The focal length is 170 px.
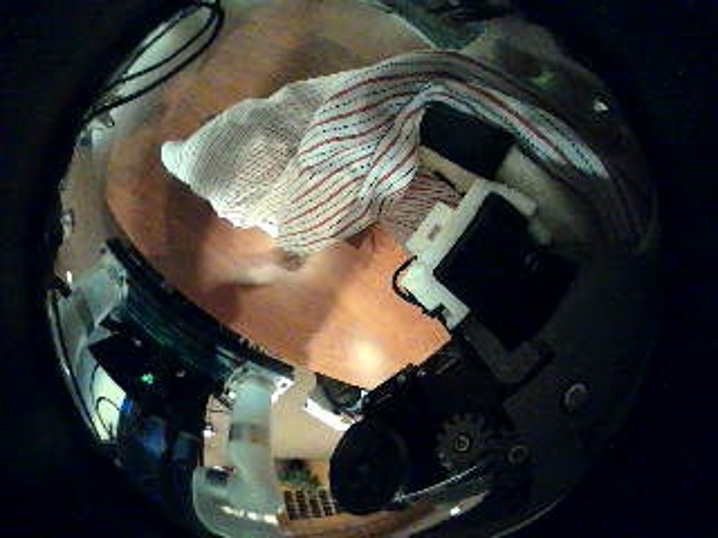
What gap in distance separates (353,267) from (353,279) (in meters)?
0.018

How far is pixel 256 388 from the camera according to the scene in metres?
0.301

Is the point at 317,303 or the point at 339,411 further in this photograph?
the point at 339,411

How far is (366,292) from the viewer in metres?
0.261

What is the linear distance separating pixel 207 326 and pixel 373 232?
40.0 centimetres

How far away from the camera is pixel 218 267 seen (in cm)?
19.1

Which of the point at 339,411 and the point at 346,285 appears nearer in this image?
the point at 346,285

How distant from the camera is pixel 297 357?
270 mm

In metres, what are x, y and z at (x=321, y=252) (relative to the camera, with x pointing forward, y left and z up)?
(0.222, 0.041, 0.017)

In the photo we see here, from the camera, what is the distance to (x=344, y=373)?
314mm

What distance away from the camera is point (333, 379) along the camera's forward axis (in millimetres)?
673

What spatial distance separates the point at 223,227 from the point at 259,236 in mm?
50

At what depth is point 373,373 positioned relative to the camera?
0.338m

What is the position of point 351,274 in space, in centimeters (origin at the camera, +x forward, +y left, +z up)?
(24.4, 0.3, -1.4)

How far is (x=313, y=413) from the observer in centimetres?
62.1

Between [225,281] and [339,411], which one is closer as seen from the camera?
[225,281]

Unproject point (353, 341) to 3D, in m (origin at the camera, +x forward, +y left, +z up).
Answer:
(0.289, -0.001, -0.139)

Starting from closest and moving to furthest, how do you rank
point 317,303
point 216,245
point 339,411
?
point 216,245 → point 317,303 → point 339,411

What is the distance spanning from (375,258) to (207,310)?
0.269m

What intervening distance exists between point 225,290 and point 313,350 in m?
0.174

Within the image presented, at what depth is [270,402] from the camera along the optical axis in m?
0.307

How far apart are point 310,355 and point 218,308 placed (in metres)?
0.172

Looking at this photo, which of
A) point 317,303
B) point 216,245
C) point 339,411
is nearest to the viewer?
point 216,245
